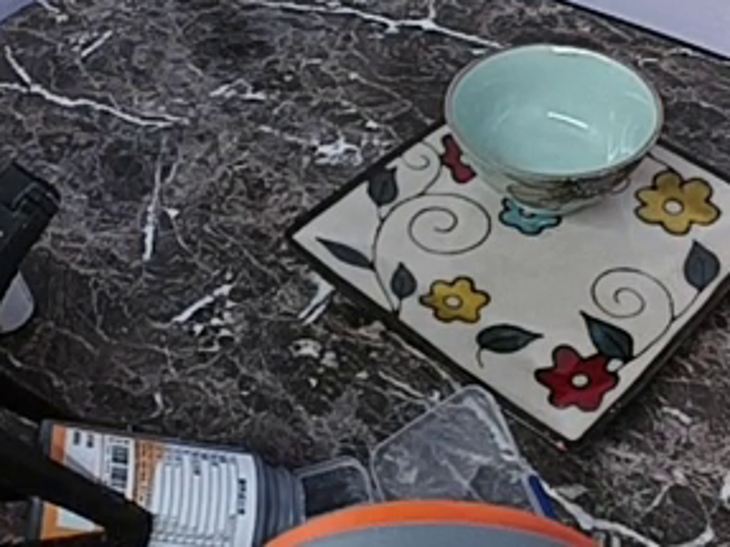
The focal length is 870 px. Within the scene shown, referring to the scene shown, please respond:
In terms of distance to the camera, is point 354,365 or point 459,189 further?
point 459,189

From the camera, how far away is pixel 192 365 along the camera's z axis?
0.457 meters

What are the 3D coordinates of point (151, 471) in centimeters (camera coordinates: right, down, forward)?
(-7.8, 7.2, 30.6)

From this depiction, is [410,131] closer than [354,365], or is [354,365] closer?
[354,365]

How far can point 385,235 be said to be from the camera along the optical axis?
19.47 inches

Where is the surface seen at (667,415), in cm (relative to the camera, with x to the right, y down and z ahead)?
(14.7, 7.1, 40.5)

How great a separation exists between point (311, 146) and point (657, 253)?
0.775 feet

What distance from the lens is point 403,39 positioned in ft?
2.132

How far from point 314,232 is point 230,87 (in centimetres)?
18.9

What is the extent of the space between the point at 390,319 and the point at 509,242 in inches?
3.45

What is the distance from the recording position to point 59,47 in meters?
0.699

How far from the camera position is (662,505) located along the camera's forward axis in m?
0.374

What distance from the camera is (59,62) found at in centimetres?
68.0

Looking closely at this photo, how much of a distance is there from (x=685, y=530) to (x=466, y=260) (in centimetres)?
18.9

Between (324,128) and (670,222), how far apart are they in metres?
0.239

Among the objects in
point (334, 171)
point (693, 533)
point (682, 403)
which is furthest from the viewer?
point (334, 171)

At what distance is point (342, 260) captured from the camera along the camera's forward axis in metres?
0.477

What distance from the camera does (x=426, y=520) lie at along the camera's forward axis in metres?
0.086

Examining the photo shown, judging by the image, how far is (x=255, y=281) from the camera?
0.493 metres

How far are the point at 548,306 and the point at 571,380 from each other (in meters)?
0.049

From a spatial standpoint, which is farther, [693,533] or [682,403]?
[682,403]

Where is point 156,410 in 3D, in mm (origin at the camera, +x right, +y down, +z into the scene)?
(-108, 71, 439)

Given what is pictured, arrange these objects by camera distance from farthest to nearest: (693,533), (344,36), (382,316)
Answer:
(344,36) > (382,316) > (693,533)
